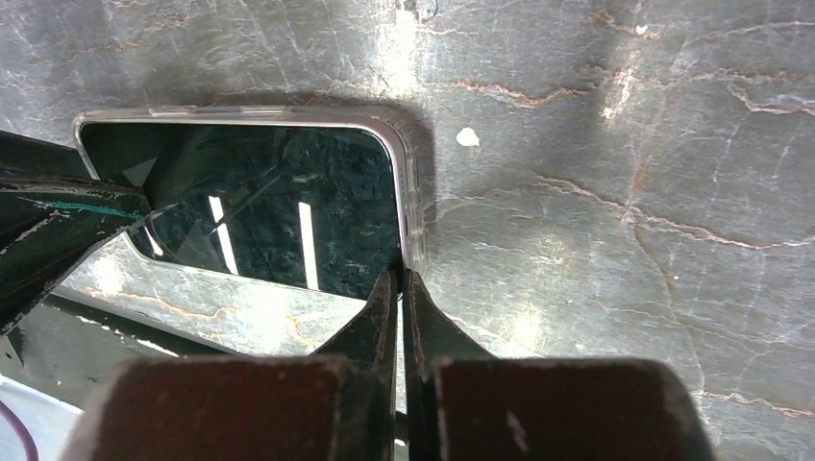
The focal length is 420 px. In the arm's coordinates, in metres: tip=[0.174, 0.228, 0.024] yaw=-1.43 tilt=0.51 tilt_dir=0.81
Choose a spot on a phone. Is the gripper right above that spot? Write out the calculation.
Phone: at (279, 182)
Going straight down, the gripper lands at: (412, 259)
Offset right in the picture ≈ -0.046 m
Offset up in the picture ≈ 0.031 m
Picture right, in the arm's axes = (cos(yaw), sin(yaw)) = (cos(-1.43), sin(-1.43)) = (0.140, -0.990)
Picture up, in the arm's axes = (-sin(yaw), cos(yaw)) = (0.990, 0.140)
Move = offset right × picture right + offset up × picture up = -0.046 × (0.140, -0.990) + 0.031 × (0.990, 0.140) = (0.024, 0.050) m
Goal = tip + move = (0.174, 0.228) + (0.024, 0.050) = (0.198, 0.278) m
Length of the move = √(0.024² + 0.050²) = 0.055 m
Lined up (within 0.02 m)? 0.055 ≥ 0.02, so no
